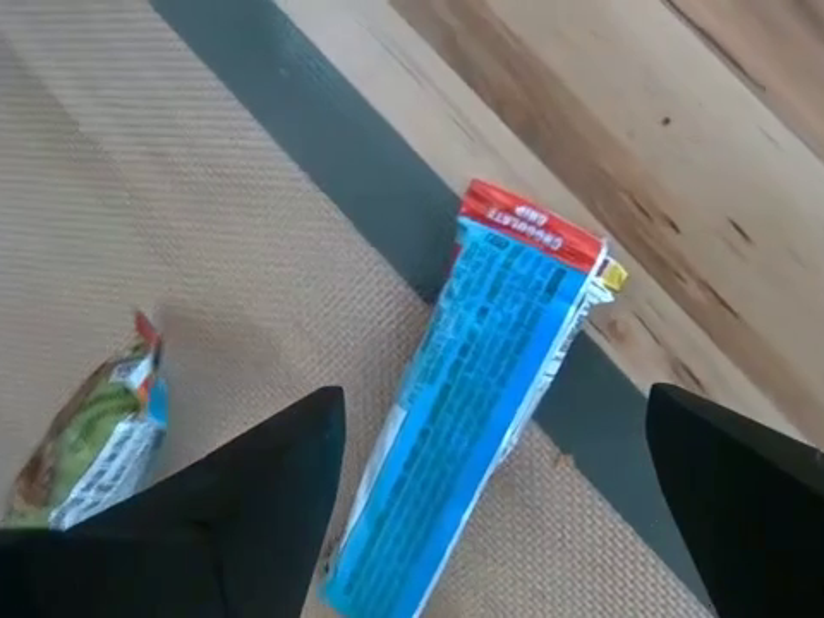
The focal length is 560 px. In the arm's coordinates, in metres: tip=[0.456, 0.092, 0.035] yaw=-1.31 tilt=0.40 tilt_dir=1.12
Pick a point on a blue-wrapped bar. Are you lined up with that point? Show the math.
Blue-wrapped bar: at (479, 387)
Spot straight below the gripper: (515, 386)
Error right in the picture: about -0.009 m
Error up in the picture: about -0.001 m
Picture right, in the arm's axes = (cos(yaw), sin(yaw)) = (cos(-1.31), sin(-1.31)) = (0.258, -0.966)
Picture up, in the arm's axes = (-sin(yaw), cos(yaw)) = (0.966, 0.258)
Move = error right * picture right + error up * picture up = -0.009 * (0.258, -0.966) + (-0.001) * (0.966, 0.258) = (-0.003, 0.008) m
Goal = tip + move = (0.456, 0.092) + (-0.003, 0.008) = (0.453, 0.100) m
Length of the move = sqrt((-0.003)^2 + 0.008^2) = 0.009 m
Lined up (within 0.02 m)? 0.009 < 0.02, so yes
